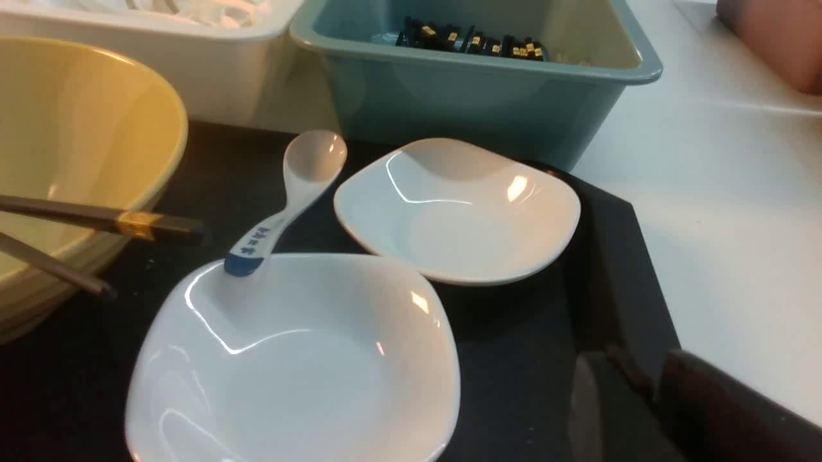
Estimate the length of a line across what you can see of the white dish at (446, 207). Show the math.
Real span ≈ 13.0 cm
Opposite edges: (355, 174), (560, 253)
Span in pixels = √((560 - 355)² + (253 - 174)²) = 220 px
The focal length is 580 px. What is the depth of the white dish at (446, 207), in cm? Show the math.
Distance = focal length × real span / span in pixels = 580 × 13.0 / 220 = 34.3 cm
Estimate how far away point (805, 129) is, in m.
0.515
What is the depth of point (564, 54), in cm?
54.1
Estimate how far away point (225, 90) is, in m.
0.398
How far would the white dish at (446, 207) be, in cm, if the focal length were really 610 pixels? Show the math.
Distance = focal length × real span / span in pixels = 610 × 13.0 / 220 = 36.0 cm
